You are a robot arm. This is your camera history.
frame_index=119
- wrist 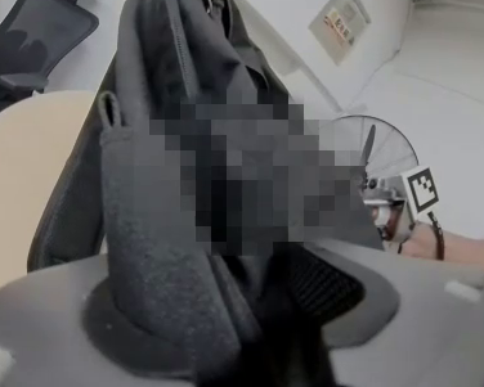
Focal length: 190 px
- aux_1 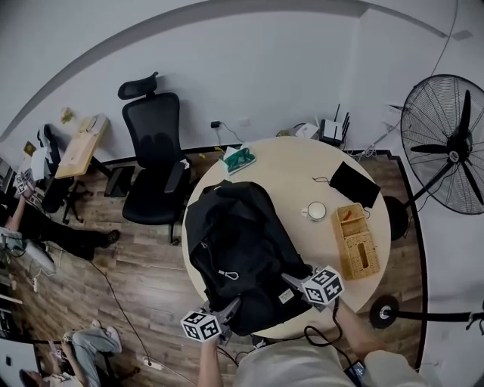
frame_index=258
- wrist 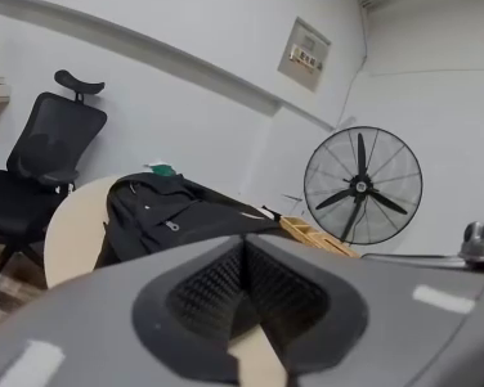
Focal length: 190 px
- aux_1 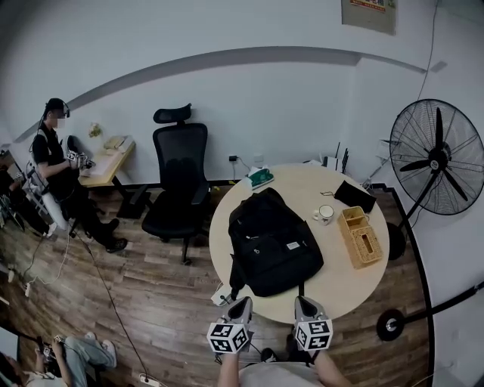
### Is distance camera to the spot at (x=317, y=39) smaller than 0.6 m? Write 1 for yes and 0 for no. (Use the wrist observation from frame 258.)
0

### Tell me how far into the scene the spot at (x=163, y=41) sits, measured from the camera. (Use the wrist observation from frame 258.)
0.945 m

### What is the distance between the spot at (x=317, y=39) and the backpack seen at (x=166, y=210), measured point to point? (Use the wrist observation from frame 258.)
1.891 m

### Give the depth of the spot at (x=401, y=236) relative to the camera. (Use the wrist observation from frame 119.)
0.229 m

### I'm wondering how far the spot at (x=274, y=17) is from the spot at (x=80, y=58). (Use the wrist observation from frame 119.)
1.253 m

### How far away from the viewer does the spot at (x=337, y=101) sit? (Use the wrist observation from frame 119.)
1.460 m

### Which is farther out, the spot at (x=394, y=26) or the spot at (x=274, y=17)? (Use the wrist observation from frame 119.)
The spot at (x=394, y=26)

